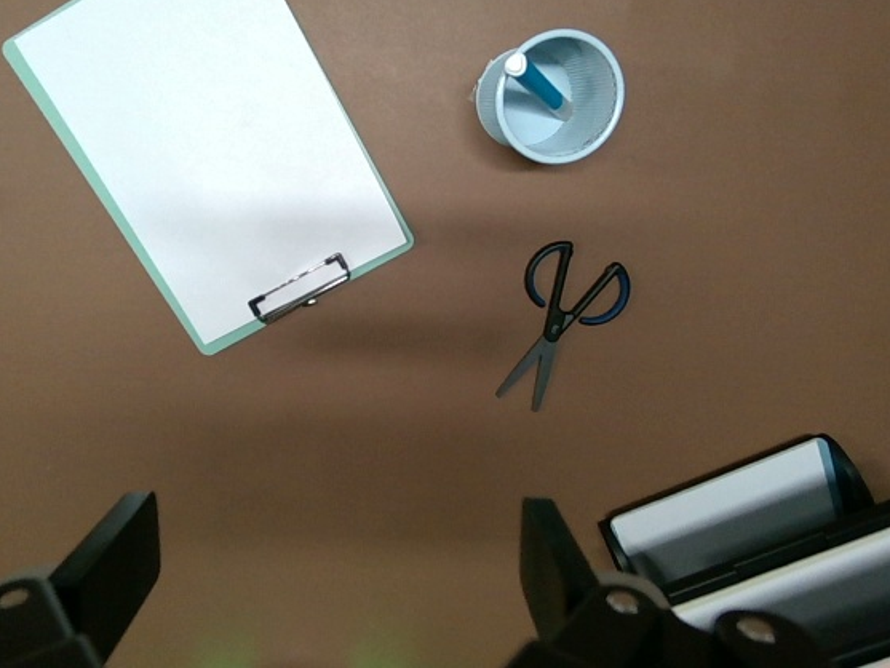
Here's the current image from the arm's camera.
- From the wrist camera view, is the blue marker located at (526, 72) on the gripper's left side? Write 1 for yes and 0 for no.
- 0
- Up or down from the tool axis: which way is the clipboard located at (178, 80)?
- You'd move up.
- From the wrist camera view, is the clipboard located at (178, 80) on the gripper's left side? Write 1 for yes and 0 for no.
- 1
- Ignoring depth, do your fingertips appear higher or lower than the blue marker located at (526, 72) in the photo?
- In the photo, the fingertips appear lower than the blue marker located at (526, 72).
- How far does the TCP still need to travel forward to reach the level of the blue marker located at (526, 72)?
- Around 27.8 cm forward.
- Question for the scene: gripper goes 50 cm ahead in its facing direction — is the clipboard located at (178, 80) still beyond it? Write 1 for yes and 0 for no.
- 0
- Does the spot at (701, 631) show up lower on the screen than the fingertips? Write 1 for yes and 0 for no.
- 1.
